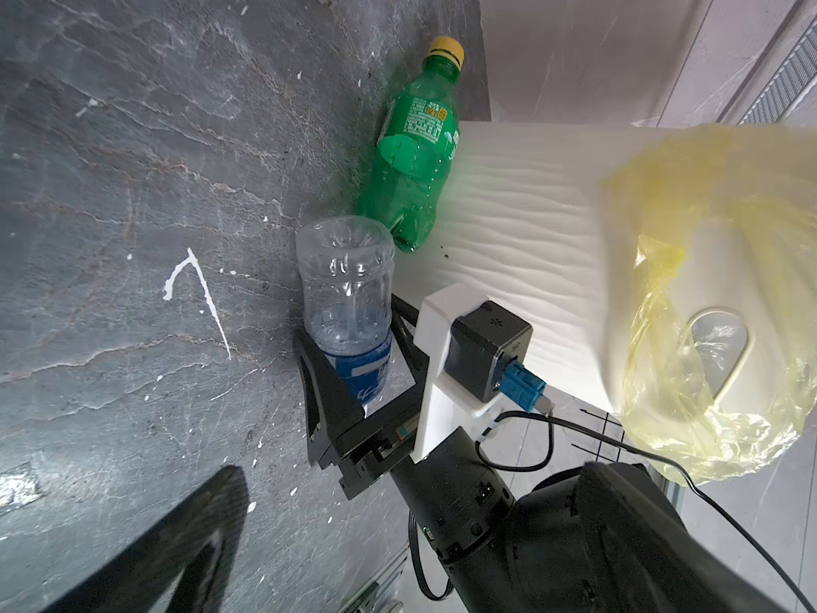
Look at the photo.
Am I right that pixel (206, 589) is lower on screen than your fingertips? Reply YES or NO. YES
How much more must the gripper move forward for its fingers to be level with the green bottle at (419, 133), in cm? 21.0 centimeters
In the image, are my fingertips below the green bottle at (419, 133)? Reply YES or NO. YES
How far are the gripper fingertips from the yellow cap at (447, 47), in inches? 11.7 inches
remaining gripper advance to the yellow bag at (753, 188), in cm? 15.0 centimeters
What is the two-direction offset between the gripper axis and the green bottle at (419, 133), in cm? 0.8 centimeters to the right / 7.1 centimeters up
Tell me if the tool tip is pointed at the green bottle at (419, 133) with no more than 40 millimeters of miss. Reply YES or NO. NO
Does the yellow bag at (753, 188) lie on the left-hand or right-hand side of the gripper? right
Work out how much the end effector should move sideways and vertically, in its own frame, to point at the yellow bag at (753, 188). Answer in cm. 21.1 centimeters to the right / 4.6 centimeters up
